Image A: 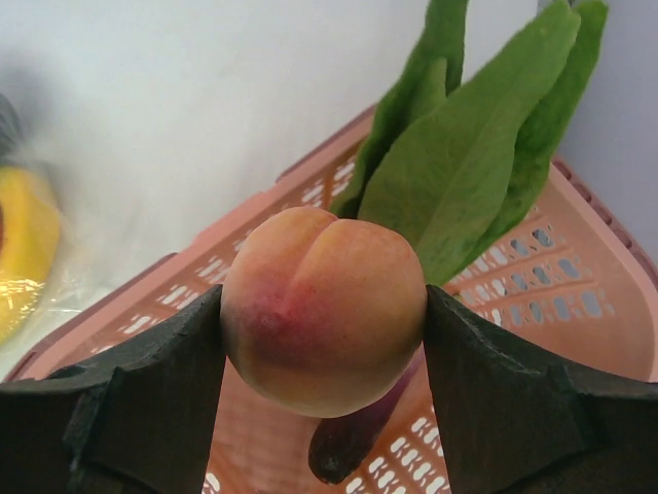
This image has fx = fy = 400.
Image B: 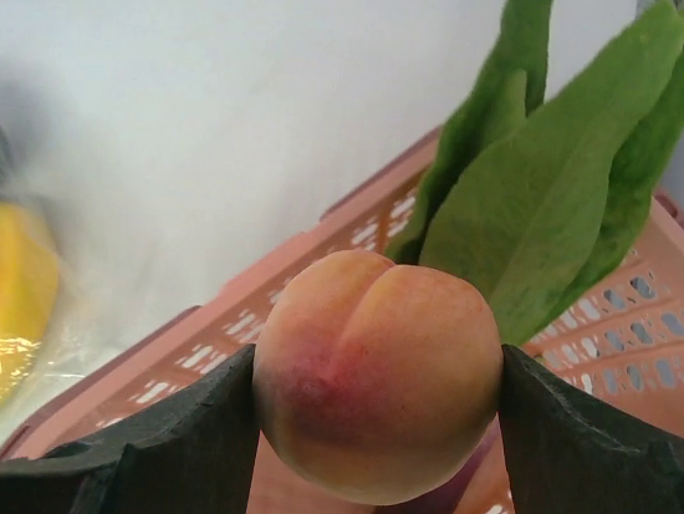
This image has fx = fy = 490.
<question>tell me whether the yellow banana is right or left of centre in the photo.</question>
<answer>left</answer>
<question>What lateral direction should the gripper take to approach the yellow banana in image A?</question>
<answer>left</answer>
